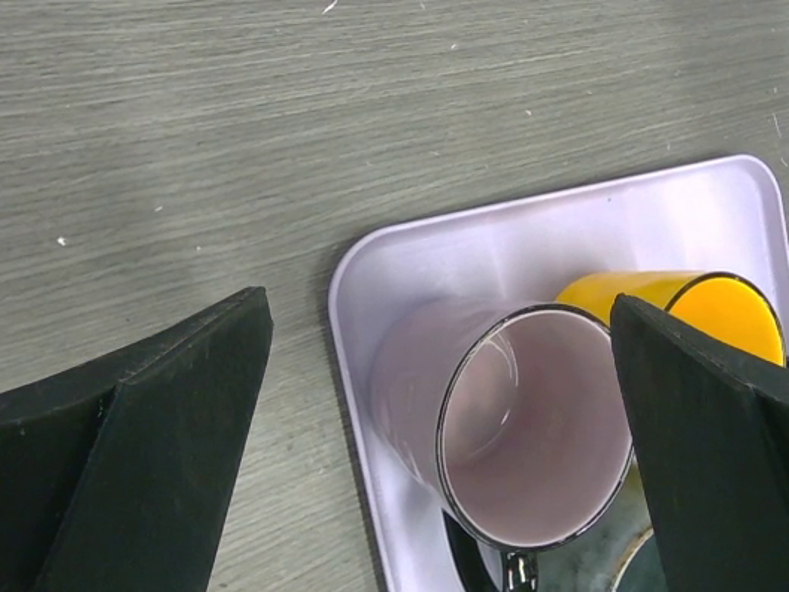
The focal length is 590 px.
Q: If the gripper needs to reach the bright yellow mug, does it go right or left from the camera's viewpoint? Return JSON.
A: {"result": "right"}
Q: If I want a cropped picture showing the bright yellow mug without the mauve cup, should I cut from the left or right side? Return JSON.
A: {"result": "left"}
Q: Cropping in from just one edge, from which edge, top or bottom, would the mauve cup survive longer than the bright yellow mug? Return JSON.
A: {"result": "top"}
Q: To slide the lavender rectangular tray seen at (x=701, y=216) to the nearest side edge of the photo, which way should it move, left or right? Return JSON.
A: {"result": "right"}
